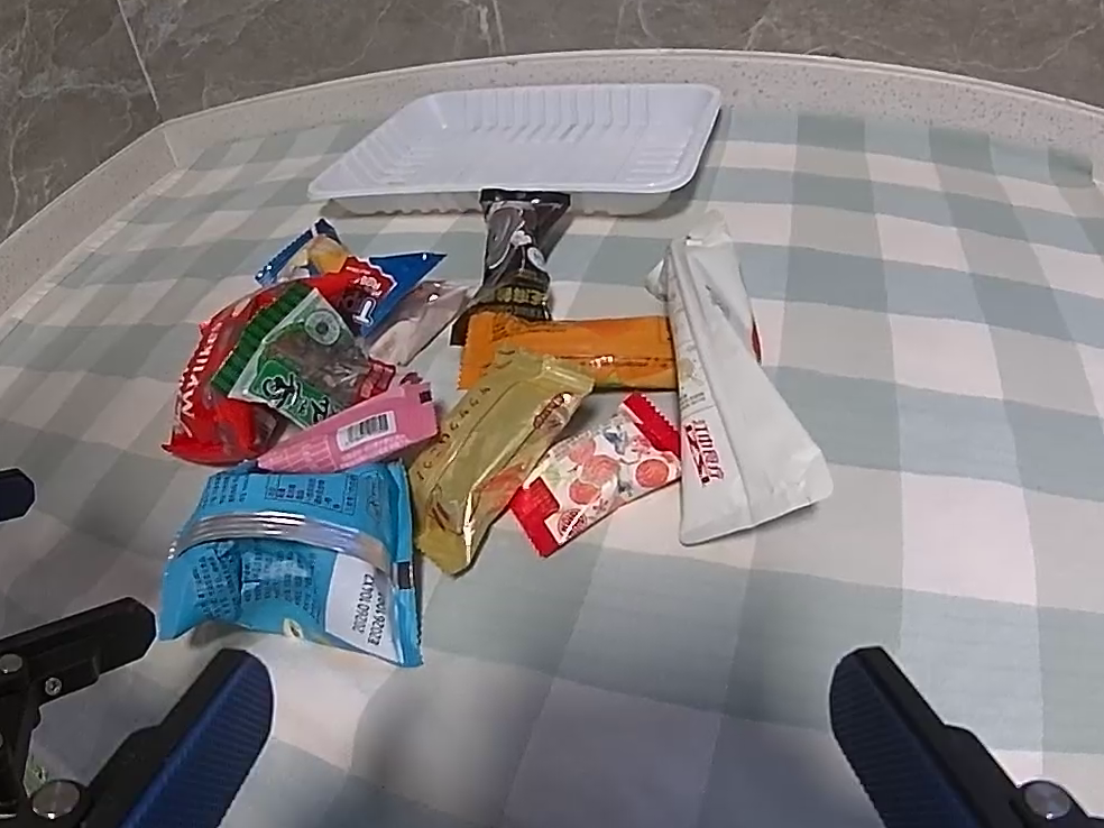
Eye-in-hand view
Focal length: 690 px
Slicing the image top to bottom at a point between the white pouch at (755,467) and the gold packet at (505,422), would the white pouch at (755,467) be in the right or left half?
Answer: Right
Which would survive longer if the image were gradually cropped from the right: the gold packet at (505,422) or the white pouch at (755,467)?
Answer: The gold packet
